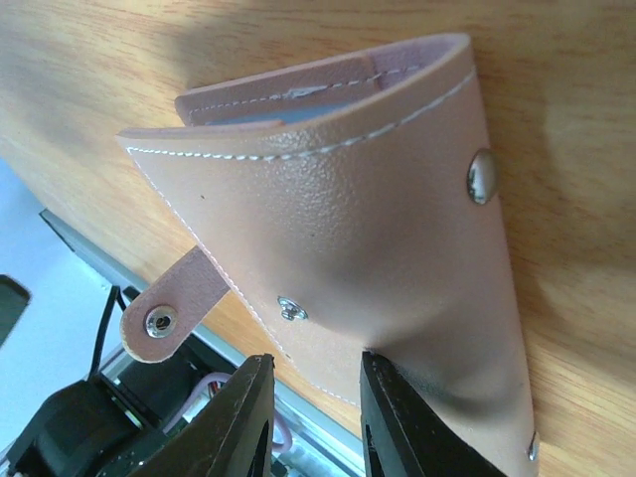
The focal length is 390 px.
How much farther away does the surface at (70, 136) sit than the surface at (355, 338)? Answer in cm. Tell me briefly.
About 10.4 cm further away.
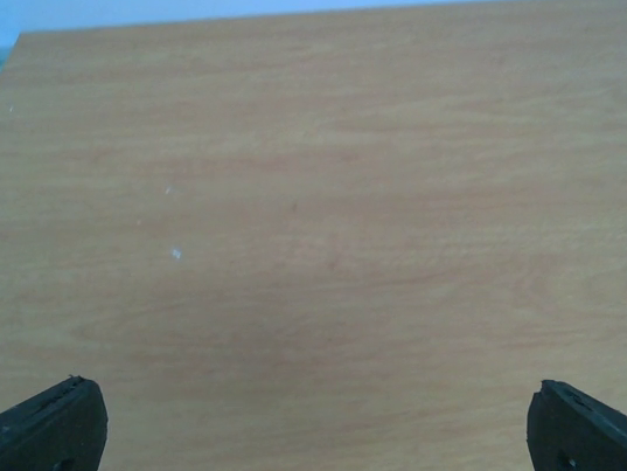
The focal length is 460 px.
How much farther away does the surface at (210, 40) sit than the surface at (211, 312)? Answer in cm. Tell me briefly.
About 18.1 cm further away.
